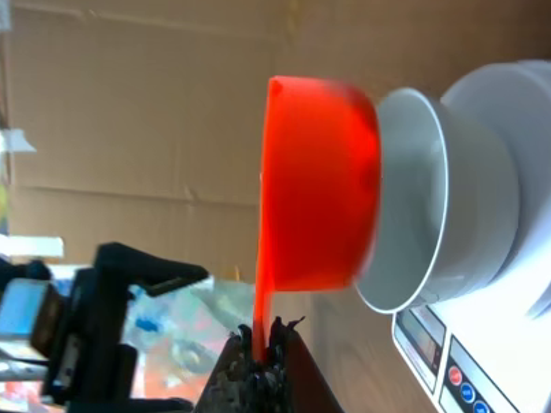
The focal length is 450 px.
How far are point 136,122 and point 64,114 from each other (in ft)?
0.51

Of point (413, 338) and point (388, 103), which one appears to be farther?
point (413, 338)

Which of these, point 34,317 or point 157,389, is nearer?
point 34,317

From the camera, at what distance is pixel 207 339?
118.6 centimetres

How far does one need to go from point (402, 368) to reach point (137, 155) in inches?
31.38

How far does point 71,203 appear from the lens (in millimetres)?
1020

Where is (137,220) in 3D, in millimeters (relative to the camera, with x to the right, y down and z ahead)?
(-333, 35, 1051)

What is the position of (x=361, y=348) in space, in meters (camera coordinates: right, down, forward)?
(0.088, 0.145, 0.459)

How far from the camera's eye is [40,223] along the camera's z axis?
1.03m

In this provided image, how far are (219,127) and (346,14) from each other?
1.555 ft

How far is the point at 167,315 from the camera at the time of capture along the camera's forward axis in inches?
45.18

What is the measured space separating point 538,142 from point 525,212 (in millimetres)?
31

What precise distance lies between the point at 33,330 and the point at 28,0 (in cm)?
88.0

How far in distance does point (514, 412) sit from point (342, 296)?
0.990ft

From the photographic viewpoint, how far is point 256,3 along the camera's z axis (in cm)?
93.5

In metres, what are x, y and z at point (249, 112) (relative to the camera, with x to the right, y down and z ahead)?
(-0.060, -0.212, 1.008)

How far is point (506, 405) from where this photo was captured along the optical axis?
0.23 metres

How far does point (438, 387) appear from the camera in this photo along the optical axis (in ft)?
0.97

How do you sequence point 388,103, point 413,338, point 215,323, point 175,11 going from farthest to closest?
point 215,323 → point 175,11 → point 413,338 → point 388,103

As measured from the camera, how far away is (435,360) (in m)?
0.30

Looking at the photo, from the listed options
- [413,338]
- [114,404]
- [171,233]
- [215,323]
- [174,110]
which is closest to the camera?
[114,404]

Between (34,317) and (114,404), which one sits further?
(114,404)

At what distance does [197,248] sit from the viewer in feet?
3.59
